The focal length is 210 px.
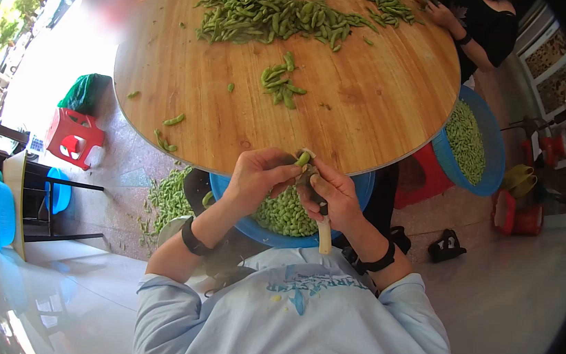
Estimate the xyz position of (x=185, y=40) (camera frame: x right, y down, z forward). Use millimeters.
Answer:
(-253, -362, 431)

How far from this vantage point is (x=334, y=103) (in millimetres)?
391

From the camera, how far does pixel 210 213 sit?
0.285 meters

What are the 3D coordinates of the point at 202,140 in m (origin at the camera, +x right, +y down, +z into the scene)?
(-0.155, -0.071, 0.386)

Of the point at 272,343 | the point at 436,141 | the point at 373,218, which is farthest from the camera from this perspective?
the point at 373,218

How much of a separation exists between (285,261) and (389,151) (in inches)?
11.80

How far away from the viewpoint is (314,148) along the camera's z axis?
379 mm

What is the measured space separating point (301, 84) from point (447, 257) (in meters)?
1.298

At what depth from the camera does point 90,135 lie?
1112 mm

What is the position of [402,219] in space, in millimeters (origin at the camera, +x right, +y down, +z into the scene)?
(712, 248, 1093)

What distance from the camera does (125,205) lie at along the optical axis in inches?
45.00

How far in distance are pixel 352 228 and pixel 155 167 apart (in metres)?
1.264

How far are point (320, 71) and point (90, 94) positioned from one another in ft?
5.854

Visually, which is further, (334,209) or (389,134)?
(389,134)

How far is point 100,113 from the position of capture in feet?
3.985

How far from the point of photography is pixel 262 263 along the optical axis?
424 mm

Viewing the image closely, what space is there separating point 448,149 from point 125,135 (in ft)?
5.948

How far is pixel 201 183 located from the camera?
56.0 cm

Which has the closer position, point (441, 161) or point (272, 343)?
point (272, 343)

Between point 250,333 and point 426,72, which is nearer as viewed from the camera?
point 250,333

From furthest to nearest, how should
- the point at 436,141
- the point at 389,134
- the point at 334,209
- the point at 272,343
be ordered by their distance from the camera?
the point at 436,141, the point at 389,134, the point at 334,209, the point at 272,343

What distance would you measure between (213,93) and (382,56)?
15.96 inches

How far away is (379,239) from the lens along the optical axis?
319mm
